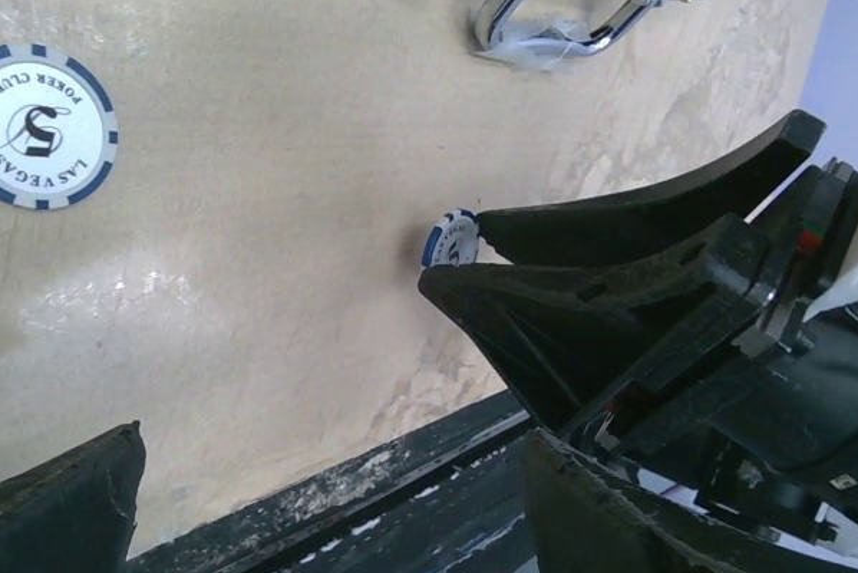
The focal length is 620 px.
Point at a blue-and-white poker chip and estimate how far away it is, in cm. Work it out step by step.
Pixel: (32, 127)
Edge pixels: (32, 43), (32, 208)
Apparent span = 208 - 43 = 165 px
Actual span: about 4.0 cm
Depth = focal length * actual span / apparent span = 620 * 4.0 / 165 = 15.0 cm
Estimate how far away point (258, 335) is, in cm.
22.7
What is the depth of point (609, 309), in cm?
17.7
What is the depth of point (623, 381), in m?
0.183
